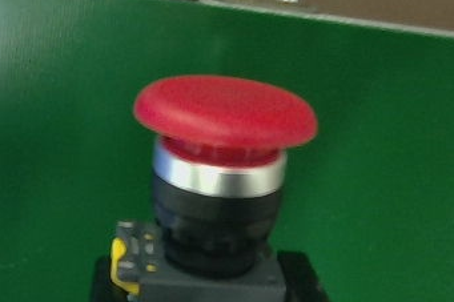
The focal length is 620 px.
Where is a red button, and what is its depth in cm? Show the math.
Pixel: (223, 119)
Opposite edges: (139, 120), (316, 120)
Span in the image = 316 - 139 = 177 px
Real span ≈ 3.7 cm
Distance = focal length * real span / span in the image = 620 * 3.7 / 177 = 13.0 cm
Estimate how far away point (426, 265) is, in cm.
21.0
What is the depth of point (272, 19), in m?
0.195
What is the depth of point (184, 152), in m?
0.126
